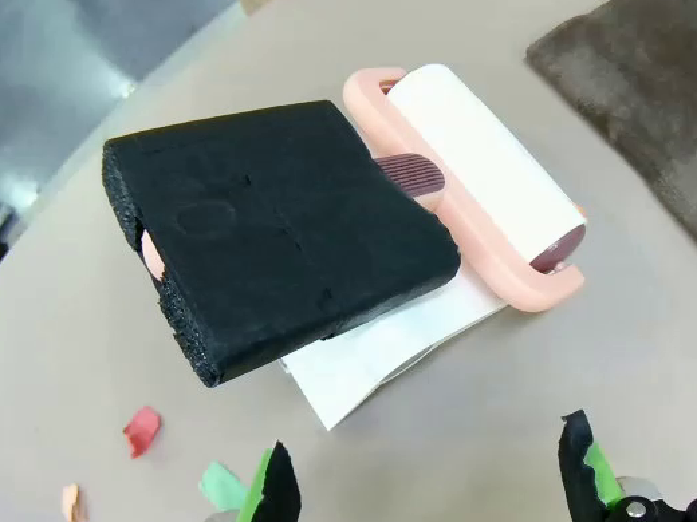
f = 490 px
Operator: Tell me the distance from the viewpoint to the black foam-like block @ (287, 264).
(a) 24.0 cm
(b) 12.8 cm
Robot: (b)
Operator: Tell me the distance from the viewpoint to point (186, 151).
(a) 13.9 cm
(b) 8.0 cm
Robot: (a)
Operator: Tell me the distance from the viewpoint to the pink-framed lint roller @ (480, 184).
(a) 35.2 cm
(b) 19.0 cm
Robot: (b)
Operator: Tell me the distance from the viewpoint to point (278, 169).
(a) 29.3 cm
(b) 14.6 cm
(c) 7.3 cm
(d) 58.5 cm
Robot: (b)
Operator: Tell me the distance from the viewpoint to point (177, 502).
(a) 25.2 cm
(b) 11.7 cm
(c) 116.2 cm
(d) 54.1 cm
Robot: (a)
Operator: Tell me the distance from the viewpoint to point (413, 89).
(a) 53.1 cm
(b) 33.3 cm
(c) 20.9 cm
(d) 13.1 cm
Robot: (c)
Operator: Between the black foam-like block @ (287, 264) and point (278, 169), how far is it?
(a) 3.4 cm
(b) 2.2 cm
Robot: (a)
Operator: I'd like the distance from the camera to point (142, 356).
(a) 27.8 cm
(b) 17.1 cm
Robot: (a)
